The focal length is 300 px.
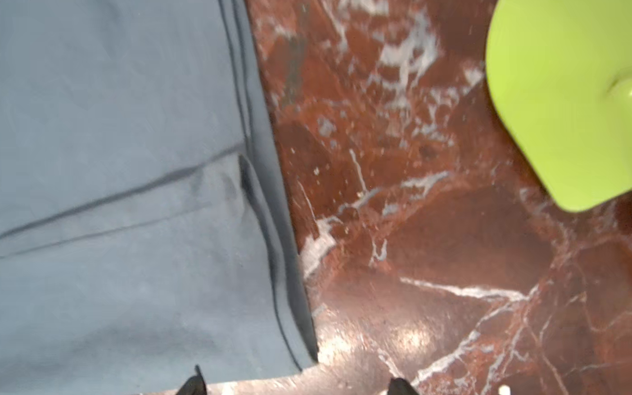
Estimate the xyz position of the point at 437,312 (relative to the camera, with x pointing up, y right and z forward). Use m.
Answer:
(-0.053, 0.059, 0.151)

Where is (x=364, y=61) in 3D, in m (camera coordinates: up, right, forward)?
(0.059, 0.022, 0.147)

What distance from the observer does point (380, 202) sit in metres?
0.15

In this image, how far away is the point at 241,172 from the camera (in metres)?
0.15

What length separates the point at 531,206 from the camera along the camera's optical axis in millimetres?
147

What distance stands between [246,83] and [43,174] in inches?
4.73

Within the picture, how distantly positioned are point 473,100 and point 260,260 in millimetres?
122

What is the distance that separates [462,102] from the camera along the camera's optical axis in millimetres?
146

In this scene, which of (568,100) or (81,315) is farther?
(81,315)

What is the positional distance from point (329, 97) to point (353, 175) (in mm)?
37

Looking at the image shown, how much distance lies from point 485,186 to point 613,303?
0.251 feet

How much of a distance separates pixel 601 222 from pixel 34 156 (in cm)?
28.0

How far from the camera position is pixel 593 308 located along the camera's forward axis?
0.484 ft

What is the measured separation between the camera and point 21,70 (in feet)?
0.50

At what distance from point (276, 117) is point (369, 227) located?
68 millimetres

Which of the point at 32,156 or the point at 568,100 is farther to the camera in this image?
the point at 32,156

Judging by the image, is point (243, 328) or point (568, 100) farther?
point (243, 328)

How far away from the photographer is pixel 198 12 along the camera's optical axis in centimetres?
14.7

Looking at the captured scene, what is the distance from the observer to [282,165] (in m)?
0.15

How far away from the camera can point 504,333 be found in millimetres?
150

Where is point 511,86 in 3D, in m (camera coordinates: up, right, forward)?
(0.044, 0.083, 0.140)
